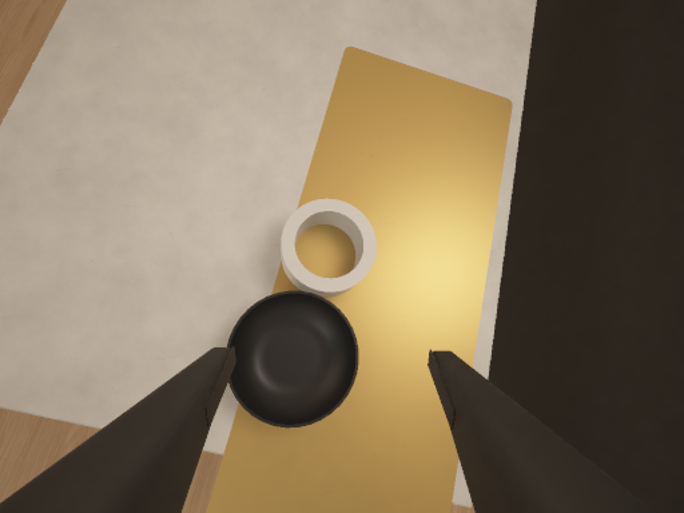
(1) Distance of the point at 517,283 from the lens? Use cm.
Solution: 97.1cm
(2) please estimate depth for the point at 478,209
Use cm.
Solution: 51.4cm
(3) I'd like to know which is nearer the camera: the point at 481,151 or the bowl at pixel 293,358.
Solution: The bowl at pixel 293,358
